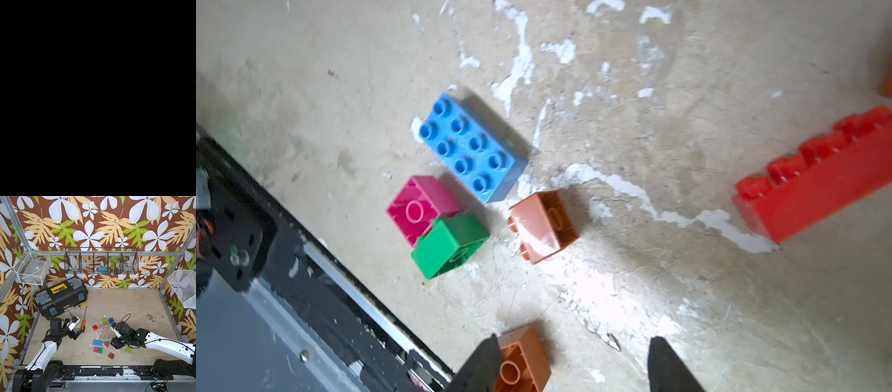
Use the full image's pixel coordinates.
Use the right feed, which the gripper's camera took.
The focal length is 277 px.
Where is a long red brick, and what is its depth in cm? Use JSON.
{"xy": [840, 177], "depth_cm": 10.9}
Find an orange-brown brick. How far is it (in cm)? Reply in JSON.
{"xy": [520, 370], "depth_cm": 16.4}
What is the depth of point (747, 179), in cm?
14.5
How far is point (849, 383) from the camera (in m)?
0.14
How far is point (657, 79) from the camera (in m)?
0.15
